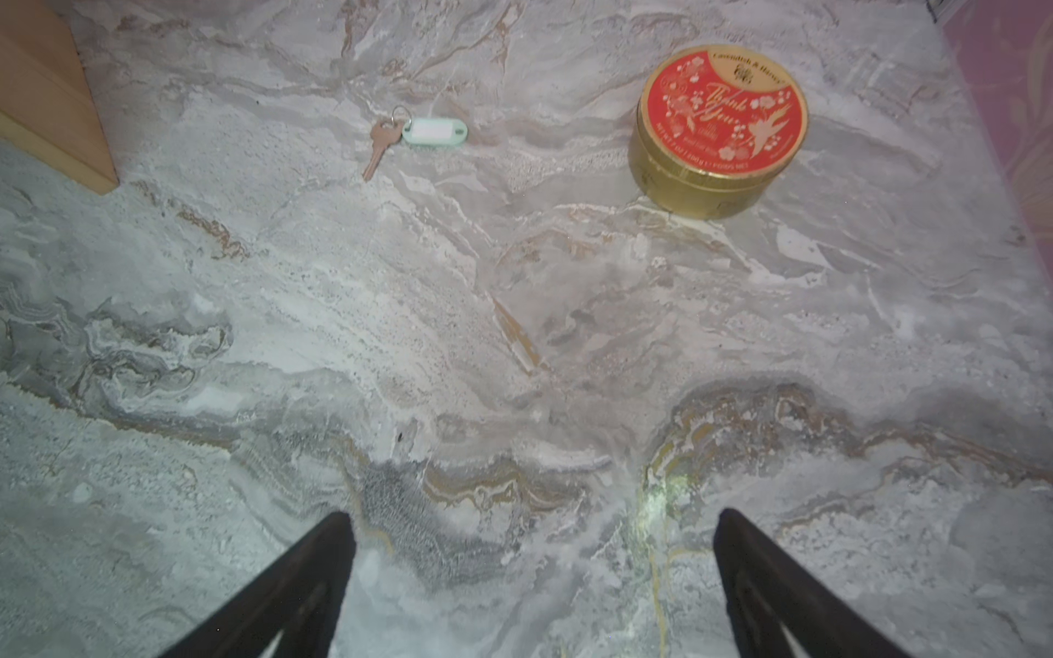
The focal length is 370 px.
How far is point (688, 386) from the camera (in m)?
0.214
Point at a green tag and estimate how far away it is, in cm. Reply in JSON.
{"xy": [425, 131], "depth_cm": 27.5}
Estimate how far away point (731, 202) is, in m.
0.229
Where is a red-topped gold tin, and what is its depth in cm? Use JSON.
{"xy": [722, 111], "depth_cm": 22.3}
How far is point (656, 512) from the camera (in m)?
0.195
